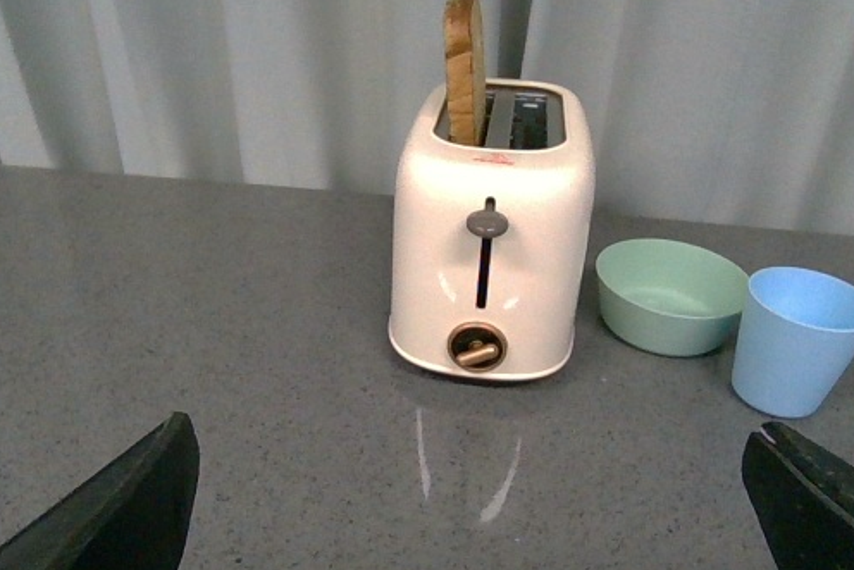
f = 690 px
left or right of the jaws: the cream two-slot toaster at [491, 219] Right
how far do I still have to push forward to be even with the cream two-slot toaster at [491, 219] 0.281 m
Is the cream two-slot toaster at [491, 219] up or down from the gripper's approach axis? Down
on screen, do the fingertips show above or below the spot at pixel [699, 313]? Below
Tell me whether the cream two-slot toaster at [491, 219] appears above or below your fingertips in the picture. Above
